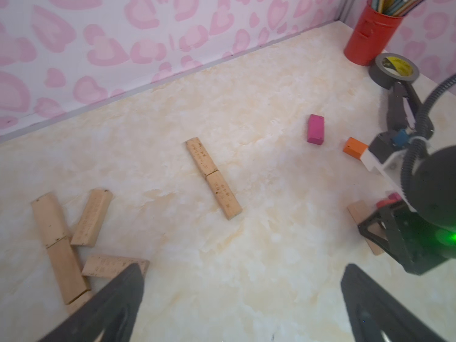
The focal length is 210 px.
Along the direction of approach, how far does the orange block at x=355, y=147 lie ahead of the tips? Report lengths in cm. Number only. 29.3
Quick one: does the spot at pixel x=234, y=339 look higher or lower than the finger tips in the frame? Lower
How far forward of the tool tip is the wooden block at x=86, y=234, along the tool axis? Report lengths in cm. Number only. 14.4
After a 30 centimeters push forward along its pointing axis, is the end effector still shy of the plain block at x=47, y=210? Nope
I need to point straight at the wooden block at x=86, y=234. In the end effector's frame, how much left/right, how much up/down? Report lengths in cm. 21.3 to the left; 12.7 down
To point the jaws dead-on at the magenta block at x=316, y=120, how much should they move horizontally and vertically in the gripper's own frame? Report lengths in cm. 15.2 to the right; 3.9 down
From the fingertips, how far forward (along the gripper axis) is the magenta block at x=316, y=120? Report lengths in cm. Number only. 34.1
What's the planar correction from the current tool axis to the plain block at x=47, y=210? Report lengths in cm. 27.9 to the left; 10.8 down
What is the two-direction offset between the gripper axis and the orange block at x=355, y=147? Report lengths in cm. 21.5 to the right; 7.3 down
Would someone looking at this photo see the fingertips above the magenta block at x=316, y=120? Nope
